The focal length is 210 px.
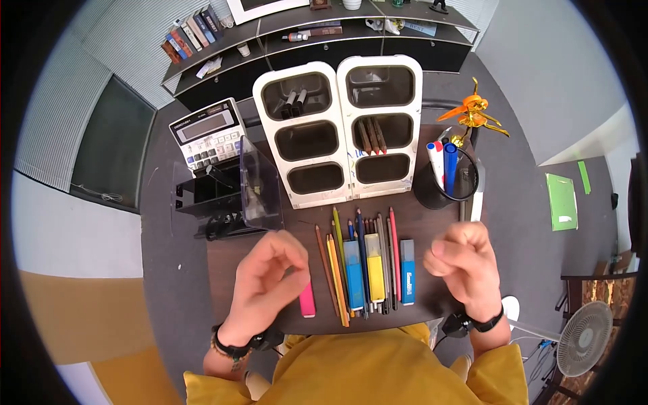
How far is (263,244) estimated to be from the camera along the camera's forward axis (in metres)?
0.199

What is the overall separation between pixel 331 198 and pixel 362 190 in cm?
5.3

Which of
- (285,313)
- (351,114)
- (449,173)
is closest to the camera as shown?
(351,114)

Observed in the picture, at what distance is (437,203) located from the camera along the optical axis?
0.355 m

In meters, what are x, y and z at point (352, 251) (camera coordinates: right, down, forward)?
(0.038, 0.077, 0.334)

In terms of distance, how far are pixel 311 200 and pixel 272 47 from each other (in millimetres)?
1223

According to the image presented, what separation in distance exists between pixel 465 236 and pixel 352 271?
7.62 inches

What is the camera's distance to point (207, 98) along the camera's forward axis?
1.125 m

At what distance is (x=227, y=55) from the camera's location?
103.0cm

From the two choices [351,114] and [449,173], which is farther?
[449,173]

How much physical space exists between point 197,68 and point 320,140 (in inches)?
56.99

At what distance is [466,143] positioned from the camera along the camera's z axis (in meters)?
0.342

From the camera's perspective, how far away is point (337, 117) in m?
0.248

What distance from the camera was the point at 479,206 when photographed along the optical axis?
12.16 inches

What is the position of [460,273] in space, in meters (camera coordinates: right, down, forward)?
(0.143, 0.074, 0.186)

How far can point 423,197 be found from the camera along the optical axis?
36.0 centimetres

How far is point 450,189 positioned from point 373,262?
0.182 meters

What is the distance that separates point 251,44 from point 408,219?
142.6cm

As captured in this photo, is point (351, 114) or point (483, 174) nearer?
point (351, 114)

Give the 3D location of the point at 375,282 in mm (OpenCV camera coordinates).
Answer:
(78, 129, 324)

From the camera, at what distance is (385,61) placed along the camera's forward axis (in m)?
0.190

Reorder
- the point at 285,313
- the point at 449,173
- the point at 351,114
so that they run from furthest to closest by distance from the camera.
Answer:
the point at 285,313, the point at 449,173, the point at 351,114
